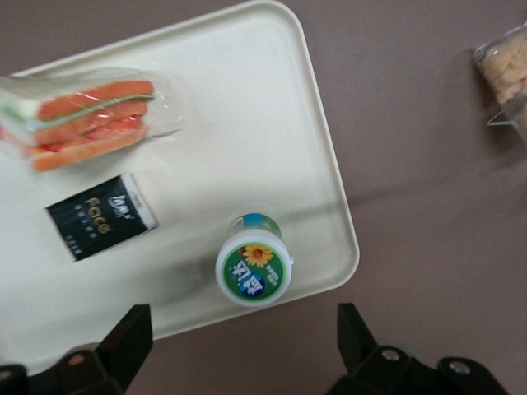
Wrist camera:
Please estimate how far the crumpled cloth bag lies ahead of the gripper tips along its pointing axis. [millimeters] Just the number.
Can't see any crumpled cloth bag
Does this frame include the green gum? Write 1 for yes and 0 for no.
1
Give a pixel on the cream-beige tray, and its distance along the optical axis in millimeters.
247,124, 289 mm
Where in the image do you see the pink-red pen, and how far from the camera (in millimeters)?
No pink-red pen in this image
